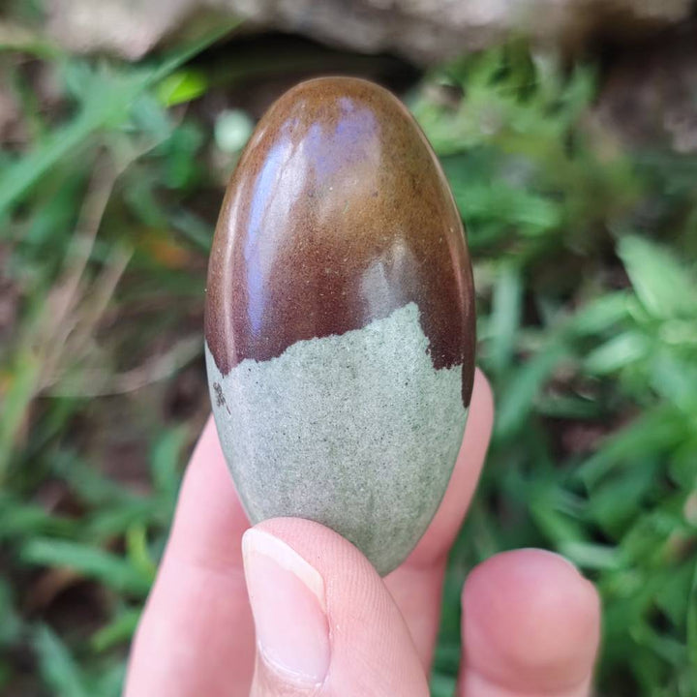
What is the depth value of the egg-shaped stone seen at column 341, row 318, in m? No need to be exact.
~0.14 m
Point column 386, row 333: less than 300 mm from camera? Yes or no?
yes
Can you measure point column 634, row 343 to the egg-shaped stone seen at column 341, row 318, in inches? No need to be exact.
~3 in
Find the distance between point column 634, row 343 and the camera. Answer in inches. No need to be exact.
~8 in
